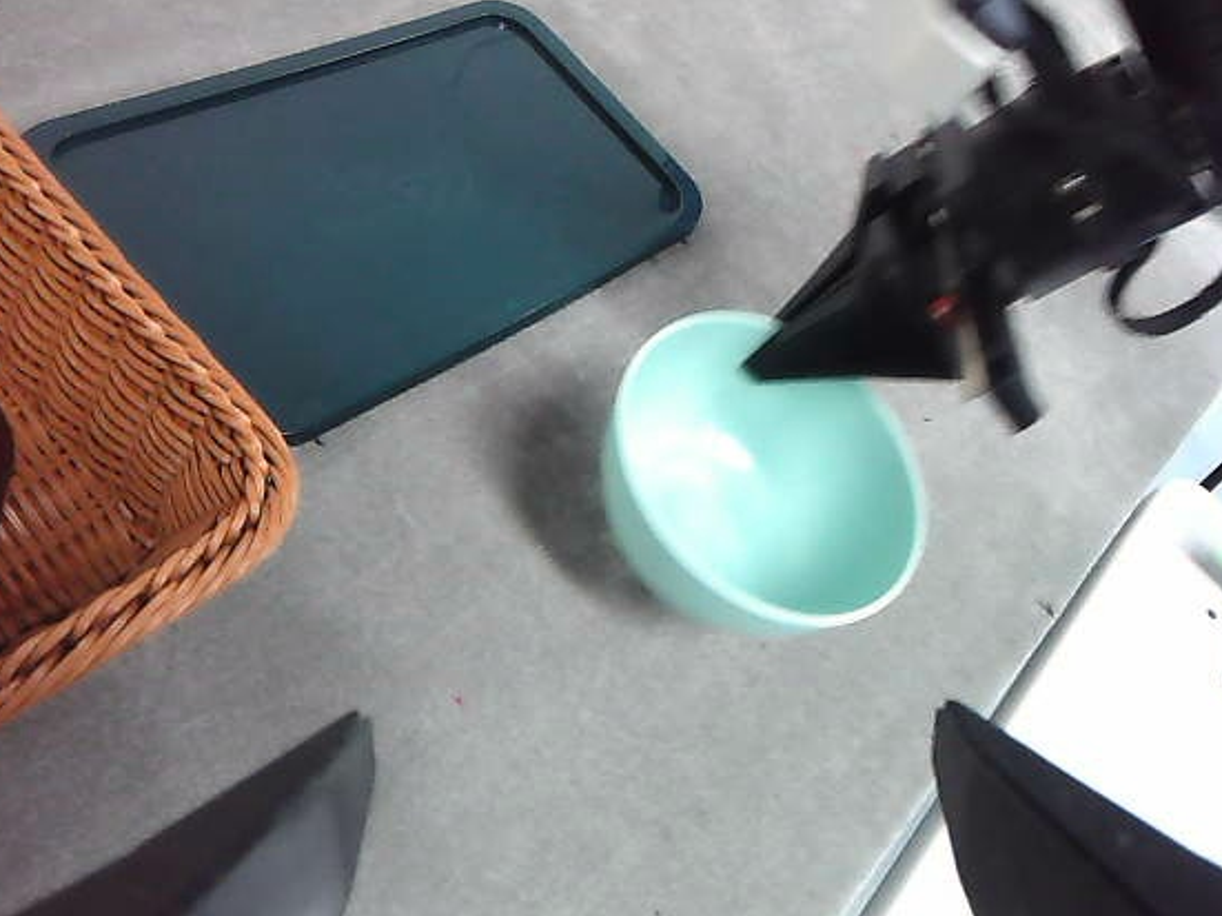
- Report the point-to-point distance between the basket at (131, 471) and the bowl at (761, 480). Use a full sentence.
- The estimated distance from the bowl to the basket is 23.0 centimetres.
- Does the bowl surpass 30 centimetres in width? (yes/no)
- No.
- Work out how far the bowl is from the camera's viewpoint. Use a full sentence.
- Looking through the camera, the bowl is about 41.5 centimetres away.
